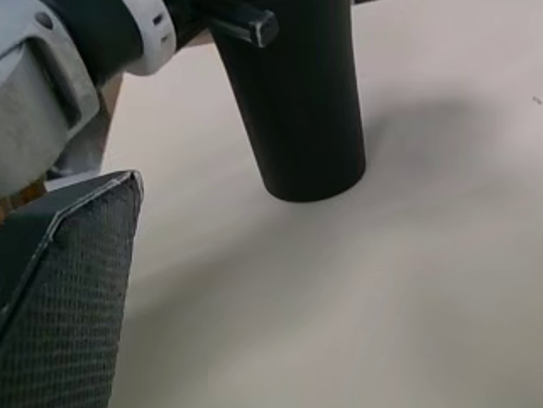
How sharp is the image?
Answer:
It is somewhat soft and a little blurry.
Please identify which of the spot at pixel <279, 386> and the spot at pixel <334, 212> is nearest the camera. Tell me briefly.
Answer:
The spot at pixel <279, 386> is nearer the lens.
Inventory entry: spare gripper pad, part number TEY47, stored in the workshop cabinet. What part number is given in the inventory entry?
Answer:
TEY47
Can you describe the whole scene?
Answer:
A tall, dark, tapered object like a cup or tumbler stands on a pale, smooth surface. Parts of a gripper in black, grey and white come in from the left and top, including a finger with a textured pad. Soft shadows fall across the surface.
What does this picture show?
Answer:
It shows a close view of a dark, cup-like object on a pale surface, with parts of a robotic gripper at the left and top.
What is the distance between the black cup at <295, 87> and the spot at pixel <82, 324>, measured point to point? Roughly is fine. Tell me briefly.
Answer:
It comes to 25 cm.
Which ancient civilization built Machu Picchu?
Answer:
The Inca
